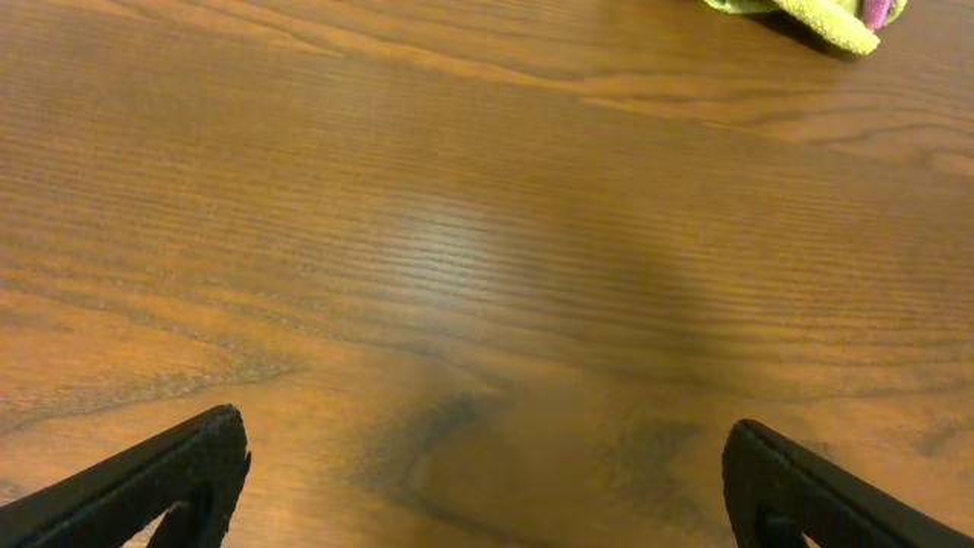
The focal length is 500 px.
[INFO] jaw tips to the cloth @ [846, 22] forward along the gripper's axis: 11 inches.
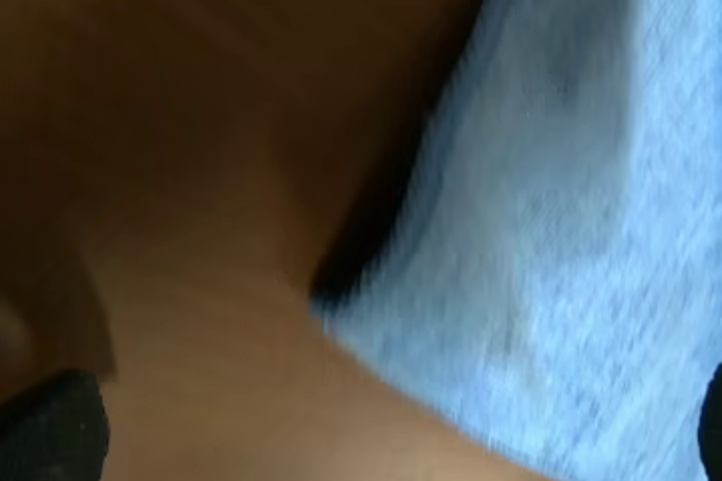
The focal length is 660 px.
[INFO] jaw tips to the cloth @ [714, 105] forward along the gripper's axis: 4 inches.
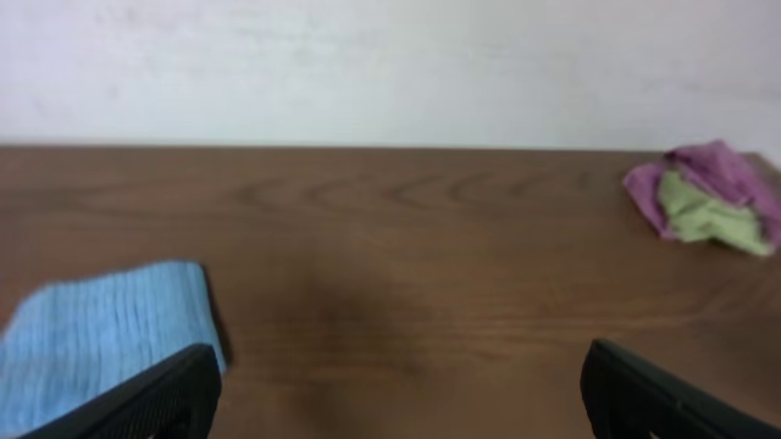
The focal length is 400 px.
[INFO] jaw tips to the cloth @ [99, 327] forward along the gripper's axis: 7 inches.
